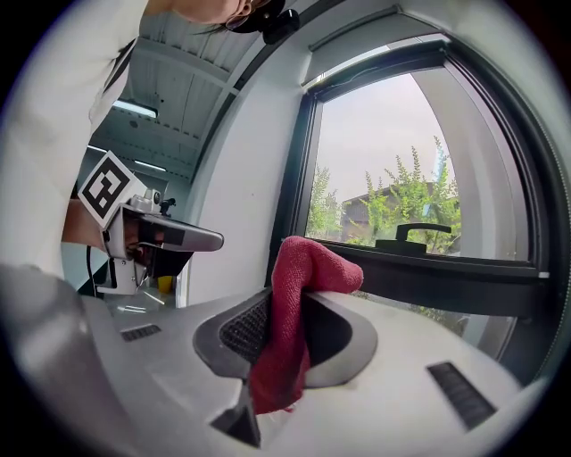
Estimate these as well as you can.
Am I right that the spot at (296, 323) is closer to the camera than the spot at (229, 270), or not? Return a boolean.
True
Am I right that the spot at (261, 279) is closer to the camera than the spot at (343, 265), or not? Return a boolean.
False
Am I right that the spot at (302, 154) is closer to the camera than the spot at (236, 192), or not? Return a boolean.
False
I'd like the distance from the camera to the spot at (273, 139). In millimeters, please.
458
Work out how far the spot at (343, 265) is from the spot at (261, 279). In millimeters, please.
382
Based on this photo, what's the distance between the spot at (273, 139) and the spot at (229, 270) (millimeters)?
475
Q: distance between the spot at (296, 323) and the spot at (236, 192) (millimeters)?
363
